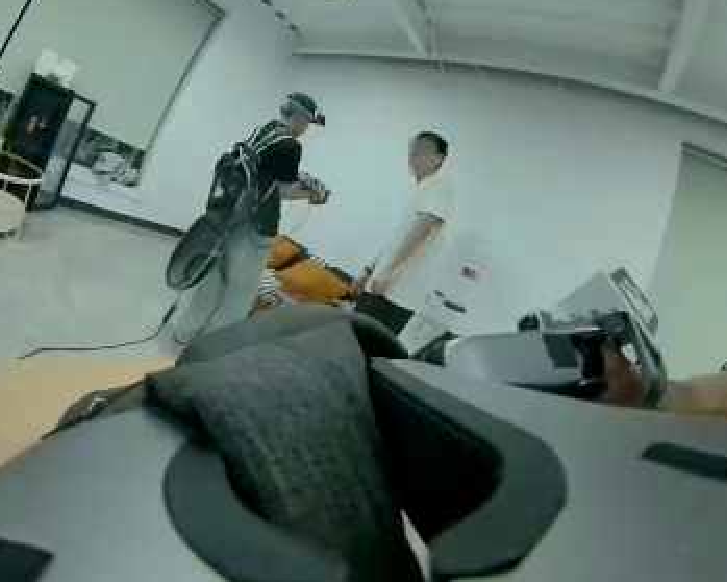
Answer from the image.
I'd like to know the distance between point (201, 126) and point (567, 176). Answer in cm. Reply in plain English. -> Point (201, 126) and point (567, 176) sit about 340.5 centimeters from each other.
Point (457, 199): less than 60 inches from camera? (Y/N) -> N.
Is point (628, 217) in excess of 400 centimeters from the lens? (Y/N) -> N.
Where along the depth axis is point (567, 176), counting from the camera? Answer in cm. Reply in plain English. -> Along the camera's viewing axis, point (567, 176) is 179.3 centimeters out.
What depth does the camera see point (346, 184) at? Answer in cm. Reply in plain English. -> The distance from the camera to point (346, 184) is 262.2 centimeters.
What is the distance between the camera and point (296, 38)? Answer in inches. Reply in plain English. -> The camera is separated from point (296, 38) by 115.4 inches.
